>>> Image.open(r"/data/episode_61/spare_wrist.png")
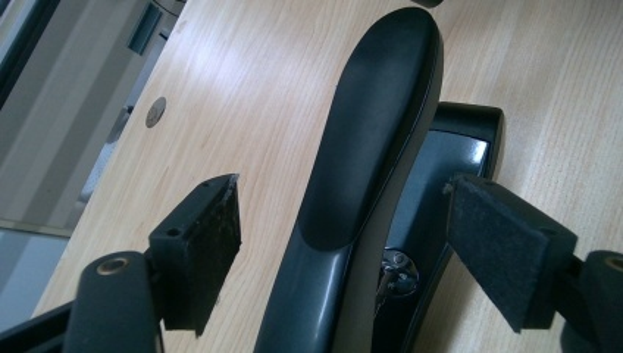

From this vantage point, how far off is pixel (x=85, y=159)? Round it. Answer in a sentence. The depth of pixel (x=85, y=159) is 1.30 m.
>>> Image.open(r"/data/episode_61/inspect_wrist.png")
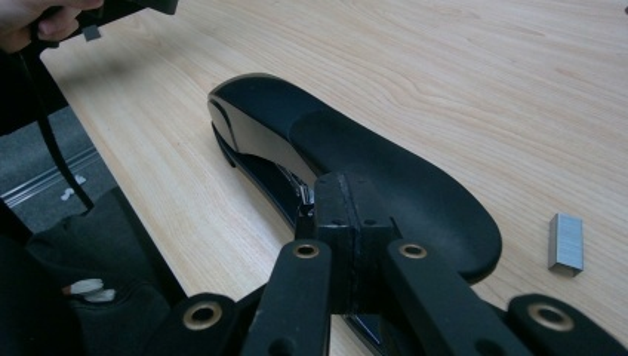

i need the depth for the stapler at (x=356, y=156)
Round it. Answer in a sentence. Relative to the camera, the stapler at (x=356, y=156) sits at a depth of 0.15 m.
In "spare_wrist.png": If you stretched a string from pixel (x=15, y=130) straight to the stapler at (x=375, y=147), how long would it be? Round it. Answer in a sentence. Between pixel (x=15, y=130) and the stapler at (x=375, y=147), the distance is 1.47 m.
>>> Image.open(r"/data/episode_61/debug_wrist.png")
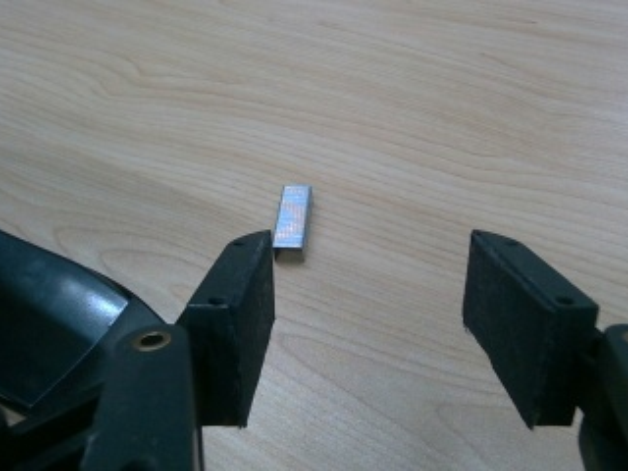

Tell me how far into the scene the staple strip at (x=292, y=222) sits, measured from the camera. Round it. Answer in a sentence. In this image, the depth of the staple strip at (x=292, y=222) is roughly 0.18 m.
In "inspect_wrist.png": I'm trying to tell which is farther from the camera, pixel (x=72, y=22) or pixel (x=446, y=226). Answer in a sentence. Of pixel (x=72, y=22) and pixel (x=446, y=226), the more remote from the camera is pixel (x=72, y=22).
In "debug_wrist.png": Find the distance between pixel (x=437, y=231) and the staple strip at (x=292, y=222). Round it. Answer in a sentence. Taking depth into account, pixel (x=437, y=231) and the staple strip at (x=292, y=222) are 0.06 m apart.
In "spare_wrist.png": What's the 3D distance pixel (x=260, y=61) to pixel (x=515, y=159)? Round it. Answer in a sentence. The Euclidean distance from pixel (x=260, y=61) to pixel (x=515, y=159) measures 0.26 m.
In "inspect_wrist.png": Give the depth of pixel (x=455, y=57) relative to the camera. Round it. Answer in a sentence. Pixel (x=455, y=57) lies at roughly 0.33 m from the camera.
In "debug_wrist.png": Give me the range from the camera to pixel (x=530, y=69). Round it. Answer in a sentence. From where the picture was taken, pixel (x=530, y=69) is about 0.25 m away.
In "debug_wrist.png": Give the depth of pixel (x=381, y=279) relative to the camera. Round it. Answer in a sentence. Pixel (x=381, y=279) is at a depth of 0.17 m.
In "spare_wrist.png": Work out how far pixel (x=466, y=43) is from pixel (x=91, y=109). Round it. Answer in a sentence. Pixel (x=466, y=43) and pixel (x=91, y=109) are 1.47 m apart.
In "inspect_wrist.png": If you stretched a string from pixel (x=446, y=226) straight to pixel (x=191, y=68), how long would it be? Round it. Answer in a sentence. From pixel (x=446, y=226) to pixel (x=191, y=68) it is 0.35 m.
